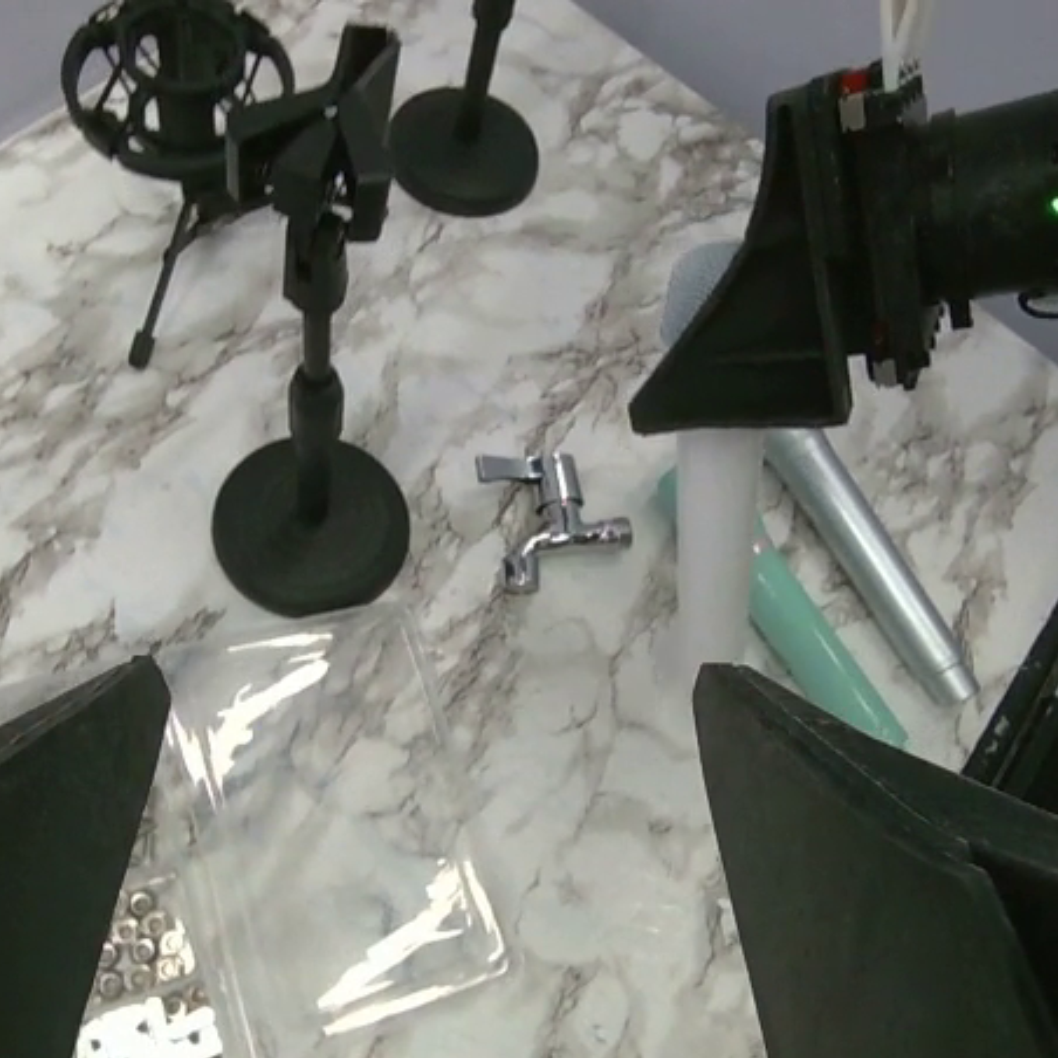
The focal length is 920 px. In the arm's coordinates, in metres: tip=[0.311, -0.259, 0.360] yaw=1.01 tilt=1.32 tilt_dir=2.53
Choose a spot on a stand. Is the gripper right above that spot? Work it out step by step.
Stand: pixel (310, 513)
Where the gripper would land: (340, 901)
Gap right in the picture: about -0.029 m
Gap up in the picture: about 0.194 m
Picture right, in the arm's axes = (cos(yaw), sin(yaw)) = (cos(1.01), sin(1.01)) = (0.532, 0.847)
Picture up, in the arm's axes = (-sin(yaw), cos(yaw)) = (-0.847, 0.532)
Move = gap right * picture right + gap up * picture up = -0.029 * (0.532, 0.847) + 0.194 * (-0.847, 0.532) = (-0.180, 0.079) m
Goal = tip + move = (0.311, -0.259) + (-0.180, 0.079) = (0.131, -0.180) m
Distance to move = sqrt((-0.180)^2 + 0.079^2) = 0.197 m
Lined up (within 0.02 m)? 0.197 >= 0.02, so no
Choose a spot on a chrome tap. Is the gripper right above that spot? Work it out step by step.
Chrome tap: pixel (553, 473)
Where the gripper would land: (340, 901)
Gap right in the picture: about 0.109 m
Gap up in the picture: about 0.234 m
Picture right, in the arm's axes = (cos(yaw), sin(yaw)) = (cos(1.01), sin(1.01)) = (0.532, 0.847)
Picture up, in the arm's axes = (-sin(yaw), cos(yaw)) = (-0.847, 0.532)
Move = gap right * picture right + gap up * picture up = 0.109 * (0.532, 0.847) + 0.234 * (-0.847, 0.532) = (-0.140, 0.217) m
Goal = tip + move = (0.311, -0.259) + (-0.140, 0.217) = (0.171, -0.042) m
Distance to move = sqrt((-0.140)^2 + 0.217^2) = 0.258 m
Lined up (within 0.02 m)? 0.258 >= 0.02, so no
